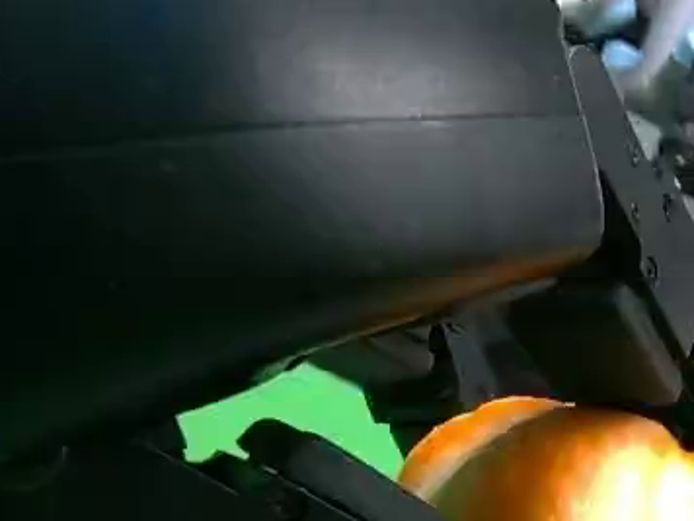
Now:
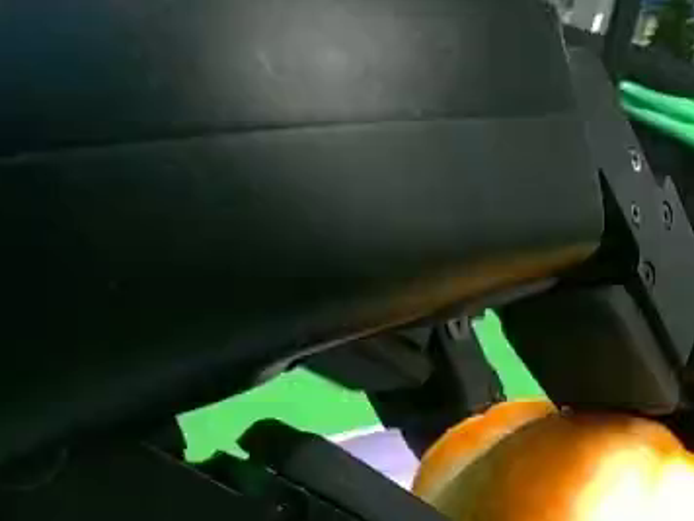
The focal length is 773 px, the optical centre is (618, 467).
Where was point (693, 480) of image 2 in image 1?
moved
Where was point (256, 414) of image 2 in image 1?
out of view
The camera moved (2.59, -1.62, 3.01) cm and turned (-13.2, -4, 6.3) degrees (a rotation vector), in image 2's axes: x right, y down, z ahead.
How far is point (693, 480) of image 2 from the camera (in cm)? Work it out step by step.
Match in image 1: it moved, so can't triangulate
Estimated depth ≈ 11.9 cm
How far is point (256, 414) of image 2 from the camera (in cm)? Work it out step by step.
Match in image 1: out of view, so can't triangulate
Estimated depth ≈ 26.8 cm
